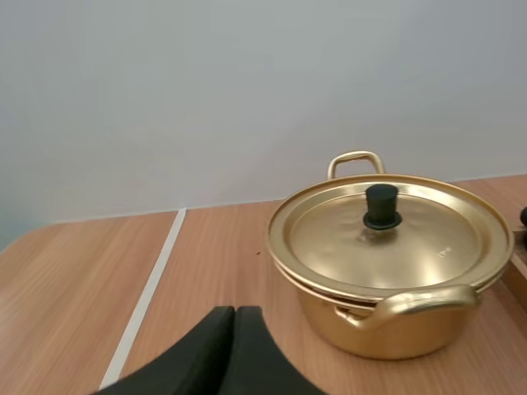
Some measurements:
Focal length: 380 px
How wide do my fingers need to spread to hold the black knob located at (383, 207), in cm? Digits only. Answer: 2.0
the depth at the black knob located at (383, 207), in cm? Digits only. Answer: 26.1
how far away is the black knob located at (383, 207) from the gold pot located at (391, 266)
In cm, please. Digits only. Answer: 4.3
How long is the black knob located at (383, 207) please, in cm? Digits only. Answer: 3.2
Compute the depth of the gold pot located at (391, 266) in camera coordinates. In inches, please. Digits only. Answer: 9.5
